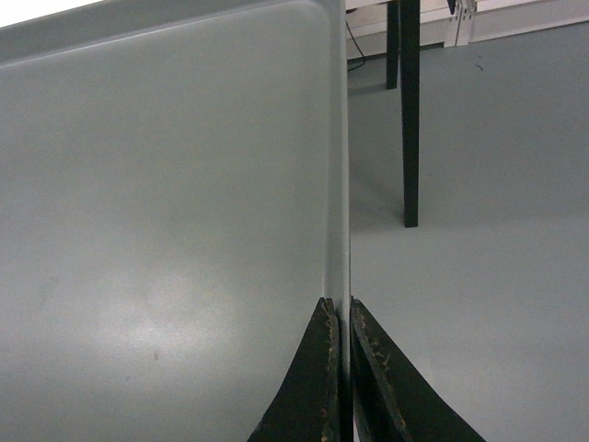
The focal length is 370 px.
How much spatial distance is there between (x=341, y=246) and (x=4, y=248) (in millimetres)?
140

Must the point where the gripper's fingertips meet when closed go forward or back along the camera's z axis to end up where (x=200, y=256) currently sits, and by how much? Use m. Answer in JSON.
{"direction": "forward", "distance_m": 0.023}

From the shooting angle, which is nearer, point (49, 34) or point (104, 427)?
point (104, 427)

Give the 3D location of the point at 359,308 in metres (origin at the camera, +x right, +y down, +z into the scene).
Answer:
(0.014, 0.020, 0.090)

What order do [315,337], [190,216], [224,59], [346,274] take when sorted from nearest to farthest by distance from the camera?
[315,337], [346,274], [190,216], [224,59]

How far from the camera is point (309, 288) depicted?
0.112 metres

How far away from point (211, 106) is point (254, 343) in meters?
0.103

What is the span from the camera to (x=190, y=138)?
15.2 cm

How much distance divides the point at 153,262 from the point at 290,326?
0.055 meters

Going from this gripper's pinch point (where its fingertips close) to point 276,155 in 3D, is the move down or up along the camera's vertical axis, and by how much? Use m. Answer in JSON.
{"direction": "up", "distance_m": 0.050}

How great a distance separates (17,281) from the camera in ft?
0.459

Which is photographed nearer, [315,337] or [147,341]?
[315,337]

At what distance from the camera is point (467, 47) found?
1275mm

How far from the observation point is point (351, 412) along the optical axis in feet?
0.279

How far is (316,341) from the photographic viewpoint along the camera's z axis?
80 millimetres

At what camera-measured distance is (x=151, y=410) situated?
10.6 centimetres

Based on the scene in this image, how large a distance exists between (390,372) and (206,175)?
99 millimetres

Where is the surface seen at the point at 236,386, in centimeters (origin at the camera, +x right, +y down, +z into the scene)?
(-1.8, 4.5, 10.3)

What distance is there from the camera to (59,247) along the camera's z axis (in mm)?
142

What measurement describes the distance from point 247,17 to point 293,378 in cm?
17.7

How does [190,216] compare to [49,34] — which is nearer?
[190,216]

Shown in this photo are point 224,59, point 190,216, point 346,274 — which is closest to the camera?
point 346,274

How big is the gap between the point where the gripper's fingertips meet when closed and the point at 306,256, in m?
0.021

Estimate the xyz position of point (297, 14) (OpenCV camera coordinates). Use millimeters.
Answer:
(-2, -105, 182)

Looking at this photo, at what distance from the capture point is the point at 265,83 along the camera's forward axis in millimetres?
155

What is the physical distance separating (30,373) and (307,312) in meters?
0.096

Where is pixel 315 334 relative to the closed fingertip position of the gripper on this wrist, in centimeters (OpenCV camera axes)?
(-0.6, 0.1, -2.0)
